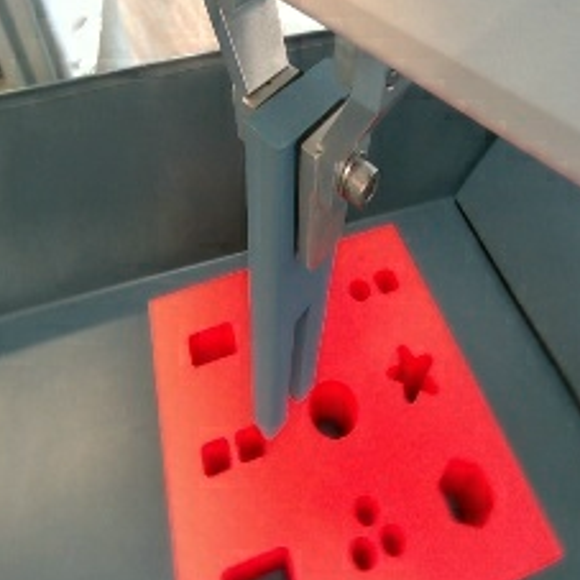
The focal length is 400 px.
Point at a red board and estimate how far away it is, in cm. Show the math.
Location: (394, 496)
Edge pixels: (170, 500), (487, 401)
Span in the image = sqrt((487 - 170)**2 + (500 - 401)**2) = 332 px
Physical span ~ 23.1 cm
Distance from the camera = focal length * physical span / span in the image = 400 * 23.1 / 332 = 27.8 cm
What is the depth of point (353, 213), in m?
0.442
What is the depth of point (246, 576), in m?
0.265
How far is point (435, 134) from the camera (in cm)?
41.2
